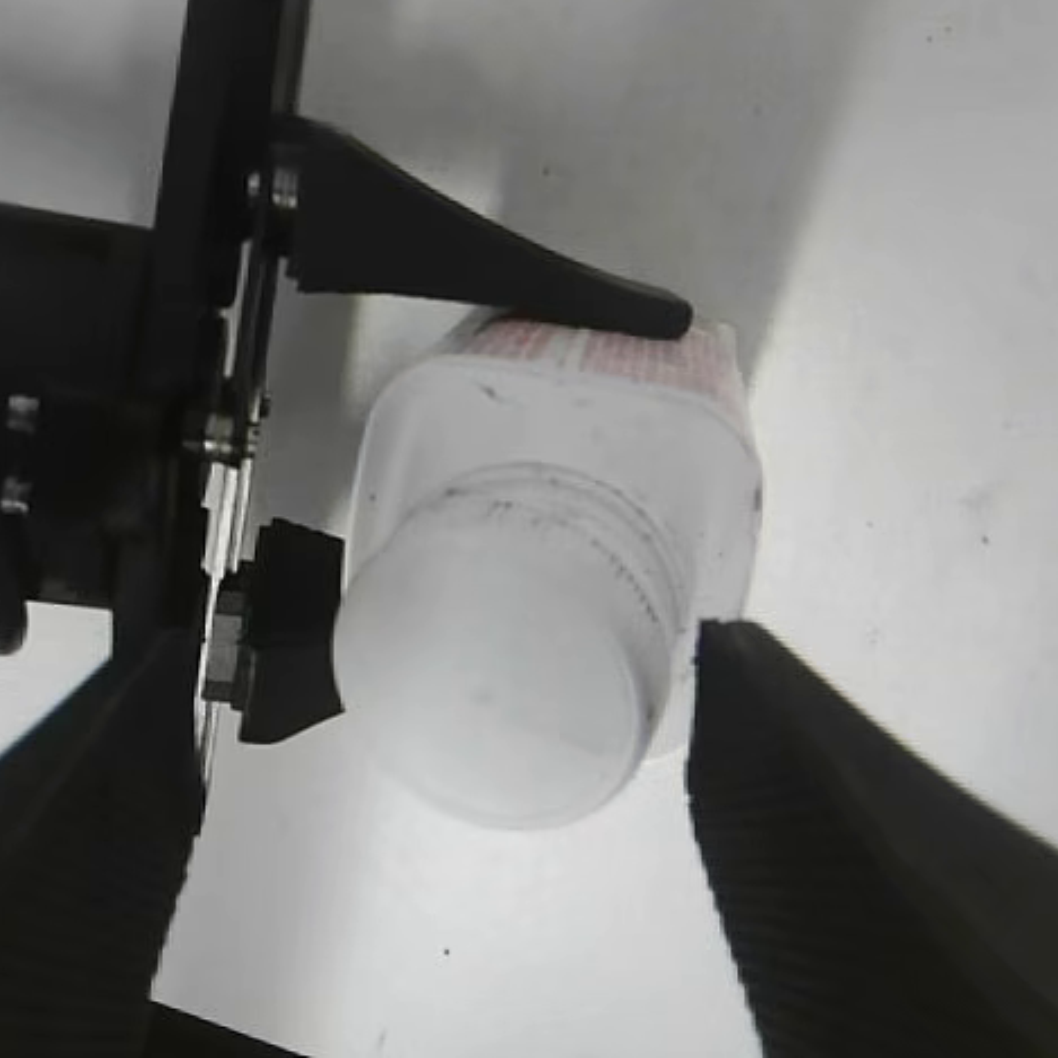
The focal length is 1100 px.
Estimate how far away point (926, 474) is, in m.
0.234
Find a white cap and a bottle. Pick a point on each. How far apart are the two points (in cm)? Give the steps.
White cap: at (508, 630), depth ≈ 12.3 cm
Bottle: at (558, 492), depth ≈ 13.1 cm
Gap across the image ≈ 1.6 cm
Depth gap = 13.1 − 12.3 = 0.8 cm
Straight-line distance = √(gap across the image² + depth gap²) = √(1.6² + 0.8²) = 1.8 cm
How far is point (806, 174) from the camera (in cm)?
22.2
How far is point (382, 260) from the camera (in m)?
0.167
